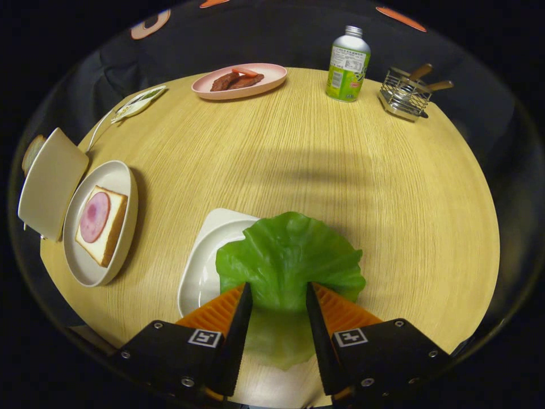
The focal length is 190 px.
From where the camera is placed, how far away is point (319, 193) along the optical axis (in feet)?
0.62

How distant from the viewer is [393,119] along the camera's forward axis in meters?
0.24

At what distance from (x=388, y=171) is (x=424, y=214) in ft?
0.24

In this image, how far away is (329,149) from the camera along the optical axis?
0.21 m

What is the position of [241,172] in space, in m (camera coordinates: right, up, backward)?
(-0.036, 0.043, -0.210)

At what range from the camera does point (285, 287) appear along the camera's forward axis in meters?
0.13

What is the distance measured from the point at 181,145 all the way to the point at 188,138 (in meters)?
0.02

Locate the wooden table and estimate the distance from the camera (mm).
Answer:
(309, 153), 213 mm

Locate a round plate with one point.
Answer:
(99, 272)

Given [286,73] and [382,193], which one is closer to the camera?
[382,193]

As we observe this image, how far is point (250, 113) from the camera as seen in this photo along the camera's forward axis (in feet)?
0.86

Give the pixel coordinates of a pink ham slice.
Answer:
(94, 216)

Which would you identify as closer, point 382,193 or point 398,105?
point 382,193

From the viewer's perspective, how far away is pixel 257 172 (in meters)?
0.21

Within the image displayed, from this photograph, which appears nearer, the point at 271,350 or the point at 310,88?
the point at 271,350

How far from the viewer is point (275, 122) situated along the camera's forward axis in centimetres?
24.6

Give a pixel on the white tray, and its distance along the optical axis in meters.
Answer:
(202,267), 0.162 meters

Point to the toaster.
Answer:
[51, 182]

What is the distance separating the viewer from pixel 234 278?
0.458 feet

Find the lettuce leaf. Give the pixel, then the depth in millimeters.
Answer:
(289, 258), 135 millimeters

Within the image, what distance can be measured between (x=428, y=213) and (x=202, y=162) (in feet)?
0.96

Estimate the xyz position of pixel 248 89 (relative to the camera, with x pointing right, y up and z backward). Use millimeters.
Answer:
(-42, 225, -259)

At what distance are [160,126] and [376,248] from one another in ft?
1.34
